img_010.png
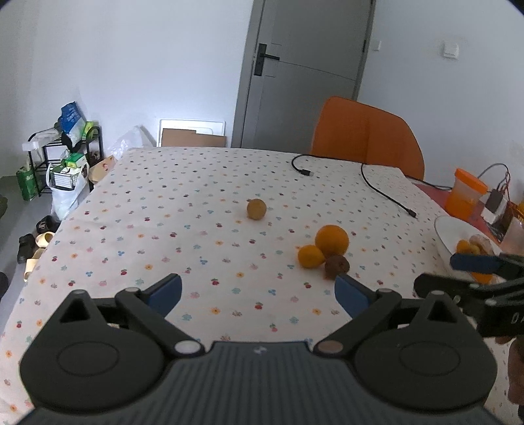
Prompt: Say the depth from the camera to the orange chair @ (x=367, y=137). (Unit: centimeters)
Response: 75.5 centimeters.

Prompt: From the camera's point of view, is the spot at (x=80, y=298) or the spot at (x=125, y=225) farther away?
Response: The spot at (x=125, y=225).

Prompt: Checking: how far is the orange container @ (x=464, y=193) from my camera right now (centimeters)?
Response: 41.9 centimeters.

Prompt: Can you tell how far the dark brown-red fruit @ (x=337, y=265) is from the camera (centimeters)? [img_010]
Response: 22.8 centimeters.

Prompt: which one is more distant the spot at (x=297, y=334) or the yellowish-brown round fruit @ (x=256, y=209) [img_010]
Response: The yellowish-brown round fruit @ (x=256, y=209).

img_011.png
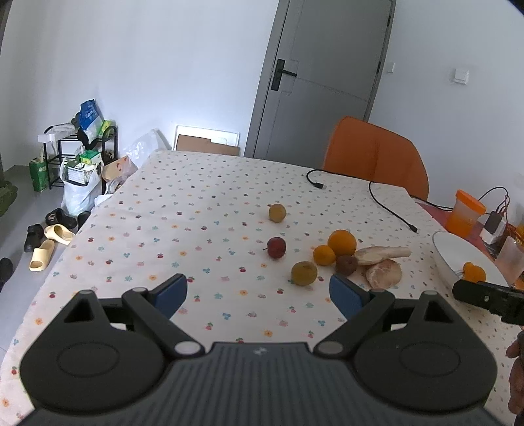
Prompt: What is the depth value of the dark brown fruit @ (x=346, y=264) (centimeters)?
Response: 26.4 centimeters.

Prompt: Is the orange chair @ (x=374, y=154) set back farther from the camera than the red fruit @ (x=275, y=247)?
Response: Yes.

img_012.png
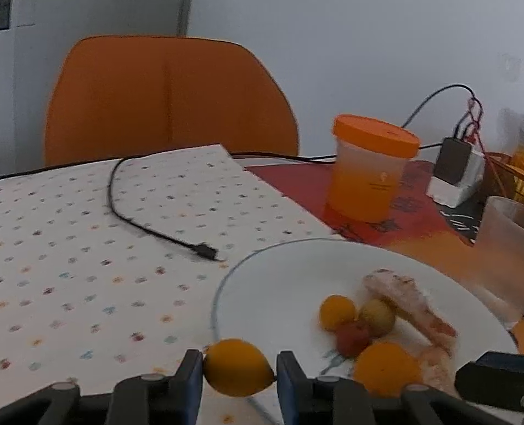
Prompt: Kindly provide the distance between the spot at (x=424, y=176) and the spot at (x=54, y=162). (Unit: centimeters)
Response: 60.2 centimeters.

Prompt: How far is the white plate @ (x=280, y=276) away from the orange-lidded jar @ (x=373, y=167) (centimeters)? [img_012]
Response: 20.6 centimeters.

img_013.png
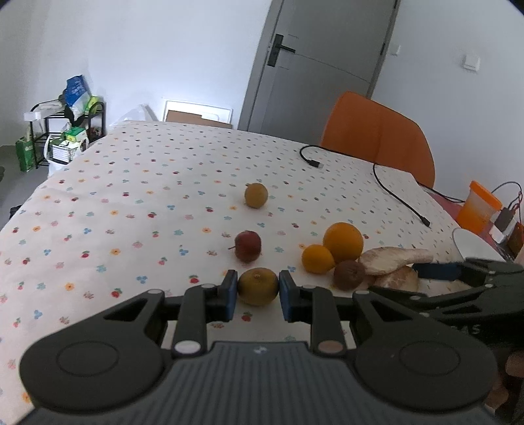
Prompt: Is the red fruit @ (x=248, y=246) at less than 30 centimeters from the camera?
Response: Yes.

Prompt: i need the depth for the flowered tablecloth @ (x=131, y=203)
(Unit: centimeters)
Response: 20.8 centimeters.

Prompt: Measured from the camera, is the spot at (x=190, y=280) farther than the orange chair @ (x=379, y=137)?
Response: No.

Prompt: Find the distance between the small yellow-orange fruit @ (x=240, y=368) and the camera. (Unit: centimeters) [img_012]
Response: 13.3 centimeters.

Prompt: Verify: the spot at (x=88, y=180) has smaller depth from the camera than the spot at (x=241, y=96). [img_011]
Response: Yes.

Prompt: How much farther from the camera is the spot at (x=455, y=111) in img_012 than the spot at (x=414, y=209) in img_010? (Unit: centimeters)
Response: 36.2 centimeters.

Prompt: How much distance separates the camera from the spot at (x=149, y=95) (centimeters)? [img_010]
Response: 136.0 centimeters.

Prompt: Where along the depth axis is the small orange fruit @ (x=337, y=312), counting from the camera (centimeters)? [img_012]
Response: 25.8 centimeters.

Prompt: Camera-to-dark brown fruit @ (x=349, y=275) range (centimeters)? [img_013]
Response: 18.0 centimeters.

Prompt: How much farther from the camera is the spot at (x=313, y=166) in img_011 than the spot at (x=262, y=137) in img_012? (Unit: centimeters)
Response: 104.4 centimeters.

